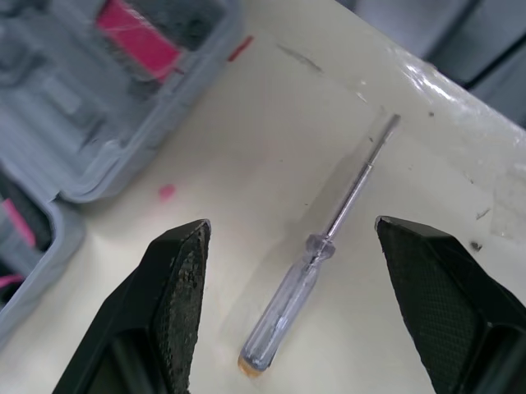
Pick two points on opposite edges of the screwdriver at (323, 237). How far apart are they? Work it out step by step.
Real size ≈ 14.0 cm
Endpoints: (246, 374), (393, 115)
Size in pixels = √((393 − 246)² + (374 − 115)²) = 298 px
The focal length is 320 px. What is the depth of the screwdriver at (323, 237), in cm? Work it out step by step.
Depth = focal length × real size / size in pixels = 320 × 14.0 / 298 = 15.0 cm
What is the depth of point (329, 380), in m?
0.142
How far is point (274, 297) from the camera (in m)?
0.150
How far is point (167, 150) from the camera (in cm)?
15.8
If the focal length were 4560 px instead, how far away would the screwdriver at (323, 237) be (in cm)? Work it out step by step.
Depth = focal length × real size / size in pixels = 4560 × 14.0 / 298 = 214.2 cm
